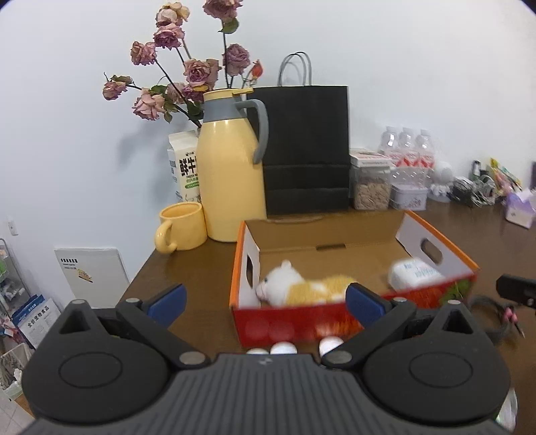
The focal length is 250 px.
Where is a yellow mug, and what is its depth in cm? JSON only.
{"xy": [183, 226], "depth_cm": 48.9}
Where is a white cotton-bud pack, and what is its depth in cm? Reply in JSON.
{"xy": [414, 273], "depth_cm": 30.7}
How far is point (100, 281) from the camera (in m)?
0.917
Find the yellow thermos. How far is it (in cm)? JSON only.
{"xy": [231, 181], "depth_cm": 48.1}
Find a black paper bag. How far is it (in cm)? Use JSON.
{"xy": [307, 151], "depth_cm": 60.1}
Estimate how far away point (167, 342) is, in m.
0.065
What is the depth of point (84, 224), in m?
0.816
